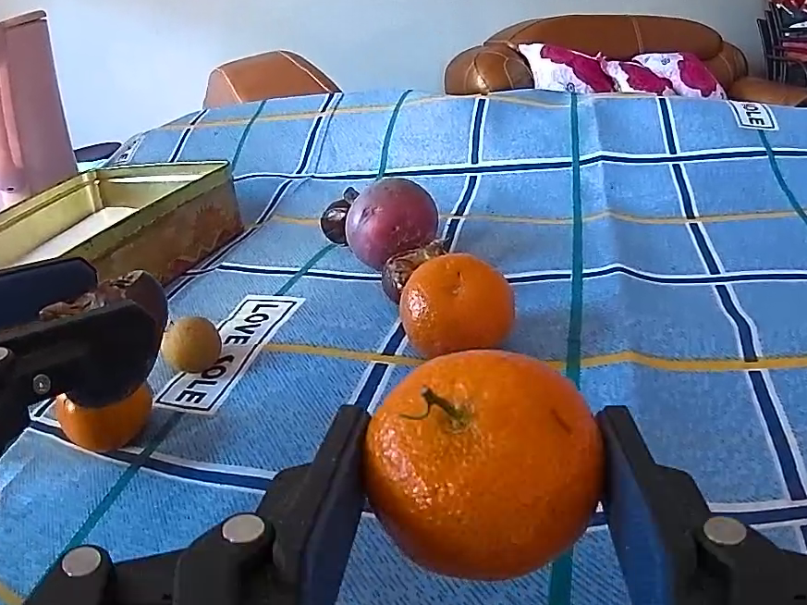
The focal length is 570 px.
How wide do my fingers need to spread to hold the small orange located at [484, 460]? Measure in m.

Approx. 0.043 m.

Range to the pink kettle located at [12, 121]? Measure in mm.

Approx. 398 mm.

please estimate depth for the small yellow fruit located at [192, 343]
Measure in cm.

Approx. 22.5 cm.

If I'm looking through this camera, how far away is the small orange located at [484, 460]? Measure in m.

Approx. 0.091 m.

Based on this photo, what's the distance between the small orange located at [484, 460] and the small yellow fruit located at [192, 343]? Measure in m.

Approx. 0.184 m.

